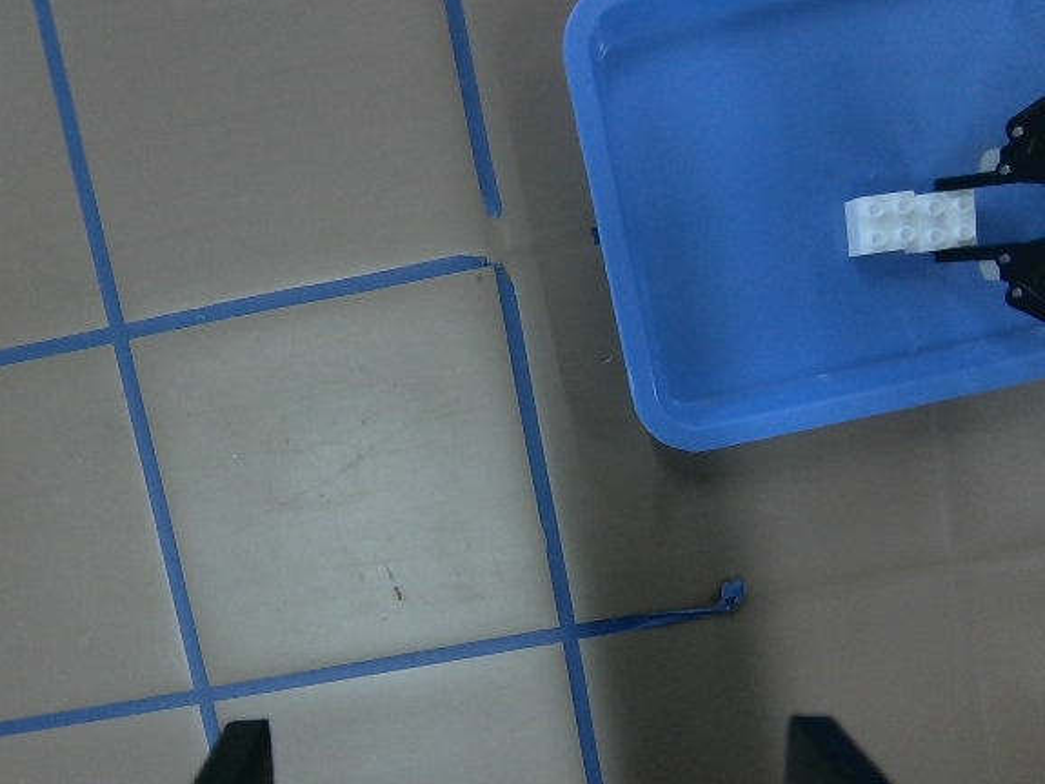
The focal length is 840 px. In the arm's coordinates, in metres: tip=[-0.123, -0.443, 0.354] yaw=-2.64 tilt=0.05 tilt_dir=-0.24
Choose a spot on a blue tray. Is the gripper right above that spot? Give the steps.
Blue tray: pixel (744, 108)
Going straight down, the gripper lands at: (514, 470)
Error right in the image ≈ 0.136 m
Error up in the image ≈ 0.212 m
Image right, in the arm's axes = (cos(yaw), sin(yaw)) = (cos(-2.64), sin(-2.64)) = (-0.877, -0.481)
Image up, in the arm's axes = (-sin(yaw), cos(yaw)) = (0.481, -0.877)
Move = error right · image right + error up · image up = 0.136 · (-0.877, -0.481) + 0.212 · (0.481, -0.877) = (-0.017, -0.251) m
Goal = tip + move = (-0.123, -0.443) + (-0.017, -0.251) = (-0.140, -0.694) m
Distance to move = √((-0.017)² + (-0.251)²) = 0.252 m
Lined up (within 0.02 m)? 0.252 ≥ 0.02, so no
